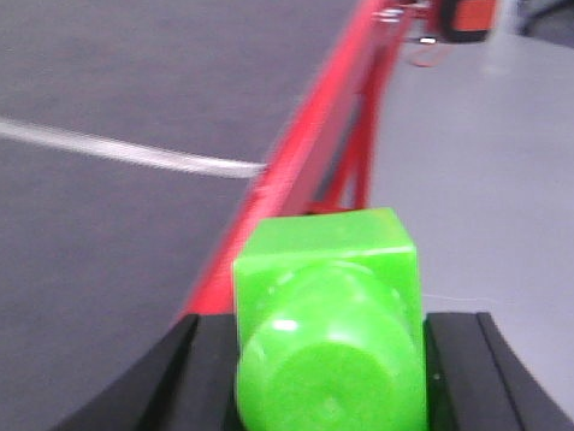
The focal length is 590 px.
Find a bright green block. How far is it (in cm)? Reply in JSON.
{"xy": [327, 367], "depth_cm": 8.8}
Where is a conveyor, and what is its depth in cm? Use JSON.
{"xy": [102, 65], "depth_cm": 84.4}
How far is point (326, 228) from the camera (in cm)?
11.9
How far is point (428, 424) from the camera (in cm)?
9.7
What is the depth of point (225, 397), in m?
0.093
